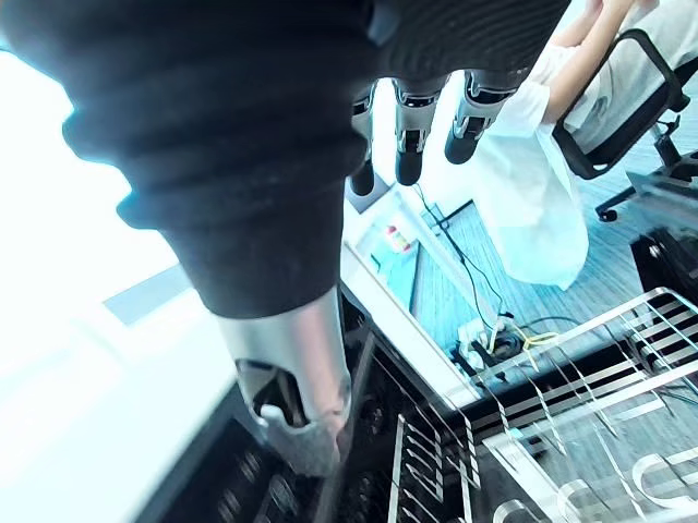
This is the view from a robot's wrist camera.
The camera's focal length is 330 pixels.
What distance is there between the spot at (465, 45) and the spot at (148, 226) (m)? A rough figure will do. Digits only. 0.07
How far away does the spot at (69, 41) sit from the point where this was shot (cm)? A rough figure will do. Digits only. 4
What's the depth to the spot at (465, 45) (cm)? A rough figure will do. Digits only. 6
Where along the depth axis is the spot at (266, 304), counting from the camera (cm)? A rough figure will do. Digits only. 7
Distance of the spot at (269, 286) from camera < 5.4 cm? no
